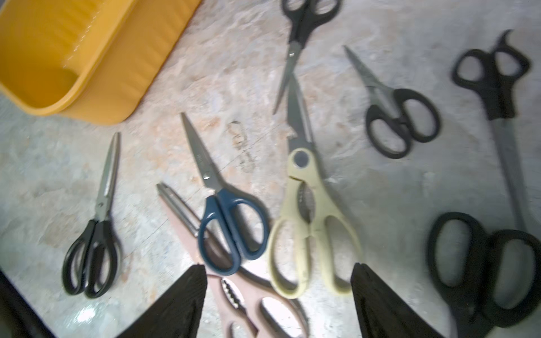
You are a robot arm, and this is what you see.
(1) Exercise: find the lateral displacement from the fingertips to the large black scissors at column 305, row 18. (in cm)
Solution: 3.0 centimeters to the right
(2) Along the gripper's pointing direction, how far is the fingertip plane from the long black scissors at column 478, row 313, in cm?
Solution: 1.6 centimeters
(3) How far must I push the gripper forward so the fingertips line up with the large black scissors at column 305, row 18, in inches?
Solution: 7.1 inches
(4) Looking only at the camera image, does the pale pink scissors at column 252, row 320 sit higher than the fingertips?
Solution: no
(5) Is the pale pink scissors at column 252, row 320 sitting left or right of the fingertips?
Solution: left
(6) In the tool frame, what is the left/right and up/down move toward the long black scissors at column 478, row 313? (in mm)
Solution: 145 millimeters to the right / 61 millimeters down
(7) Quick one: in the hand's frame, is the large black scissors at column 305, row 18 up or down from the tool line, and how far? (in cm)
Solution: 12.9 centimeters up
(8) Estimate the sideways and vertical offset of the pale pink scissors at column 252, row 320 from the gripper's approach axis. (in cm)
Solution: 2.0 centimeters to the left / 10.1 centimeters down
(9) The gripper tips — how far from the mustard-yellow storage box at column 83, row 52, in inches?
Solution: 14.0 inches
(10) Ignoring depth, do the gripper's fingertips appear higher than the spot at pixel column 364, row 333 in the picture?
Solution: yes
